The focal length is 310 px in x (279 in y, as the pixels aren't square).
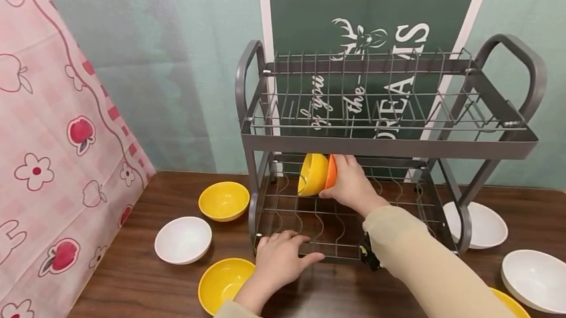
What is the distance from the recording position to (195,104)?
2.102ft

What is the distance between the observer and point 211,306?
514mm

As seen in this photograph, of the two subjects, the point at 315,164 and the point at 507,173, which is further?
the point at 507,173

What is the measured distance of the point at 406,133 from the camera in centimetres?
66.8

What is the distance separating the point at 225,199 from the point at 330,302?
315mm

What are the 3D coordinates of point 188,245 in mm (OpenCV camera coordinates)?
(-181, 186, 576)

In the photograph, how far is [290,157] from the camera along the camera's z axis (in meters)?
0.766

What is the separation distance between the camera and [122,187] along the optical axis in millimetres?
664

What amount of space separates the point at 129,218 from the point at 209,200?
21.3 centimetres

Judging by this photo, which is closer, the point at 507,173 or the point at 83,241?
the point at 83,241

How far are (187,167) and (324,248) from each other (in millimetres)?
420

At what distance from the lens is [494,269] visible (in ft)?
1.901

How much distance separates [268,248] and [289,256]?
0.047m

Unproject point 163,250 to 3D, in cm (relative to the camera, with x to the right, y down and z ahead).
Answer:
(-22.8, 19.5, 57.0)

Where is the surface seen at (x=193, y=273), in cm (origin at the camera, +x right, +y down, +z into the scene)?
(-17.8, 25.3, 59.4)

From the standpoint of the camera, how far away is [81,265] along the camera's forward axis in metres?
0.556

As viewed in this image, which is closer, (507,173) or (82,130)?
(82,130)

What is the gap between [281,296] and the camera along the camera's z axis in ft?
1.820

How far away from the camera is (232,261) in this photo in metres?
0.530

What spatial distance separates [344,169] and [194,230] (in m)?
0.318

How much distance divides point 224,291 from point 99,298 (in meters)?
0.251
